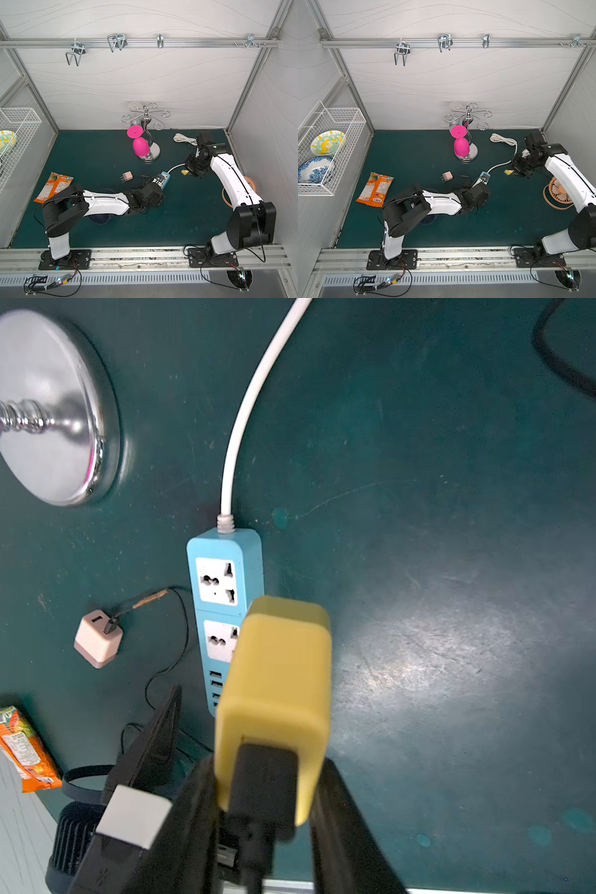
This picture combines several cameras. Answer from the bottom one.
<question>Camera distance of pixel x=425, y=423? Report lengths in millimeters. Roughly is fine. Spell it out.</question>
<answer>two hundred six millimetres</answer>
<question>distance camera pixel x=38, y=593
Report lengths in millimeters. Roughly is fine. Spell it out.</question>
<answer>three hundred eighty-one millimetres</answer>
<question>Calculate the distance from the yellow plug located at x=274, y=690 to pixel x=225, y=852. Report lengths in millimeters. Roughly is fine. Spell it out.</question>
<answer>thirty-one millimetres</answer>
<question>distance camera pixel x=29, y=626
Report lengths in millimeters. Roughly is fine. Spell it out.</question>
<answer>four hundred eleven millimetres</answer>
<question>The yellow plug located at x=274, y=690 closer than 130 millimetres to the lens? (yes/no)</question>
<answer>yes</answer>
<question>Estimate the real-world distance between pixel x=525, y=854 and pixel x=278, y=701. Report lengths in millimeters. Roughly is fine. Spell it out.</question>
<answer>three hundred seventeen millimetres</answer>
